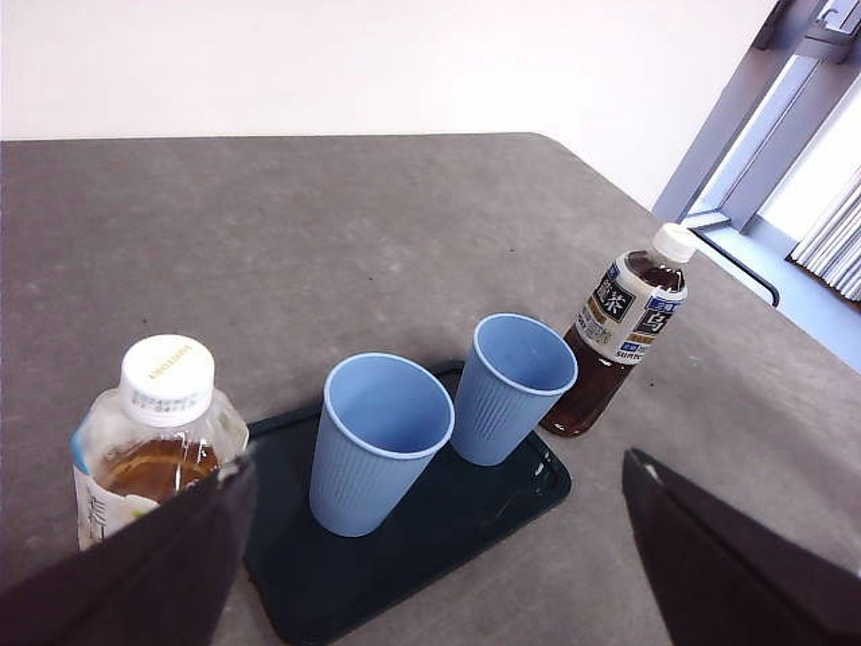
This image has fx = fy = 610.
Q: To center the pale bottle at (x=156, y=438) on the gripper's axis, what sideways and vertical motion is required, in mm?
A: 103 to the left / 45 down
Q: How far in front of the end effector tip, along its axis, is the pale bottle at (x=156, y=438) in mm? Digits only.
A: 87
